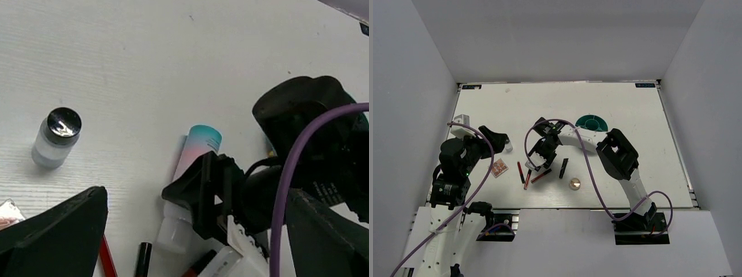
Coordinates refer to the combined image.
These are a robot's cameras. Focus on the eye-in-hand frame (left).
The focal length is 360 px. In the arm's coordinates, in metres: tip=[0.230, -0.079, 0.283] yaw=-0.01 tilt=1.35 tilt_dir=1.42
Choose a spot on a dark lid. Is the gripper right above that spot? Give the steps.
Dark lid: at (57, 137)
Spot straight below the gripper: (57, 262)
Offset right in the image ≈ -0.034 m
Offset up in the image ≈ 0.095 m
Image right, in the arm's axes = (cos(yaw), sin(yaw)) = (cos(-0.01), sin(-0.01)) = (1.000, -0.010)
Image up, in the arm's axes = (-sin(yaw), cos(yaw)) = (0.010, 1.000)
Move = offset right × image right + offset up × image up = -0.034 × (1.000, -0.010) + 0.095 × (0.010, 1.000) = (-0.033, 0.095) m
Goal = tip + move = (0.230, -0.079) + (-0.033, 0.095) = (0.197, 0.016) m
Length of the move = √((-0.033)² + 0.095²) = 0.101 m
Lined up (within 0.02 m)? 0.101 ≥ 0.02, so no
